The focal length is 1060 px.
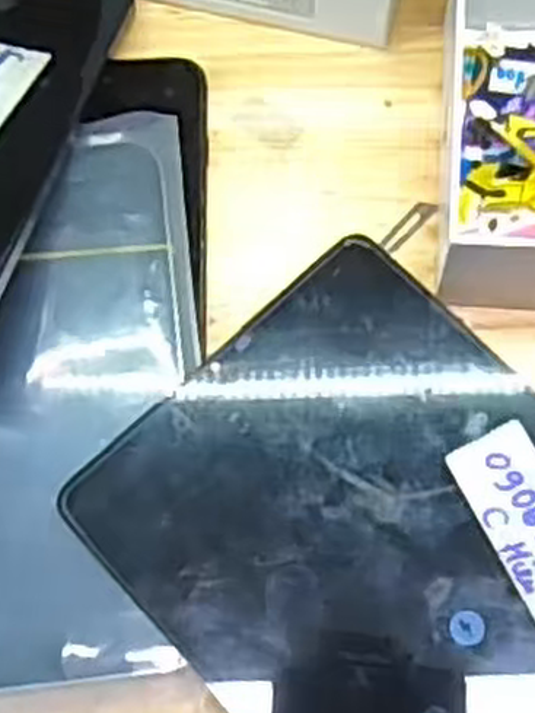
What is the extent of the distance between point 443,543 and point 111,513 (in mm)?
92

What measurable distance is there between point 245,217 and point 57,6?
9.9 centimetres

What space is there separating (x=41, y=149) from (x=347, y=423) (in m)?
0.123

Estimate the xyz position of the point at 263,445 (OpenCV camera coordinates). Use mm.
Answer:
(-1, 25, 299)

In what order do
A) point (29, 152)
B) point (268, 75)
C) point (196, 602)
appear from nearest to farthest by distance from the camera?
point (196, 602), point (29, 152), point (268, 75)

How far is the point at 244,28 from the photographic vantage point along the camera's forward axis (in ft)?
1.180

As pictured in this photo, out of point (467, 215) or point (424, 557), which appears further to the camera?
point (467, 215)

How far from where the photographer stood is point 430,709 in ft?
0.910

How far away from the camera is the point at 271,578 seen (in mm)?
289

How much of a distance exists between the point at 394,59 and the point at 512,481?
15.0cm

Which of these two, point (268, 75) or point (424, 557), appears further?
point (268, 75)

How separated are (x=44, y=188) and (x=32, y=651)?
0.134 meters

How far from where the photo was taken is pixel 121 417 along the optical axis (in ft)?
0.995

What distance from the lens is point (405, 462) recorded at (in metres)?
0.296

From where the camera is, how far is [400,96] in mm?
352

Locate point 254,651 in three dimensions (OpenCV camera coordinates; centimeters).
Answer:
(-0.4, 7.9, 28.4)

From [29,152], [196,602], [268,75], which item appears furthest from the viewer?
[268,75]

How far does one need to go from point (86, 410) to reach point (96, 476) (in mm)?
20

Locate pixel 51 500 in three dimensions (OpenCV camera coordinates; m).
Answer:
(-0.061, 0.041, 0.297)

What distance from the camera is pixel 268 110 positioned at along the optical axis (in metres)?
0.353

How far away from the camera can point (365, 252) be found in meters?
0.314

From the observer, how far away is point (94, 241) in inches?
12.66

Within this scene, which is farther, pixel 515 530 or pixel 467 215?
pixel 467 215
